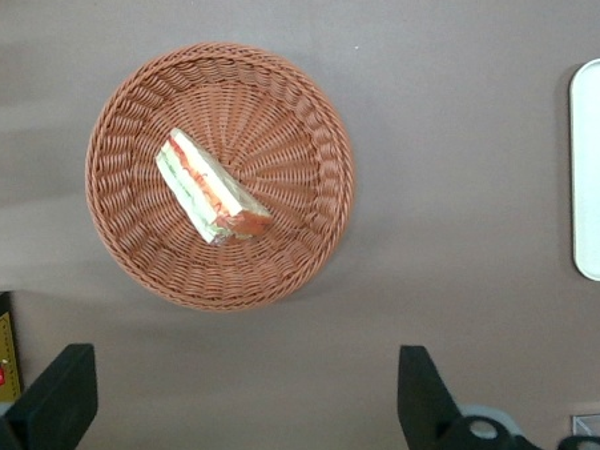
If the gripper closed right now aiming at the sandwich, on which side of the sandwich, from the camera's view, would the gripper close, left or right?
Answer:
Right
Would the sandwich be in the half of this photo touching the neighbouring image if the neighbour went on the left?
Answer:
Yes
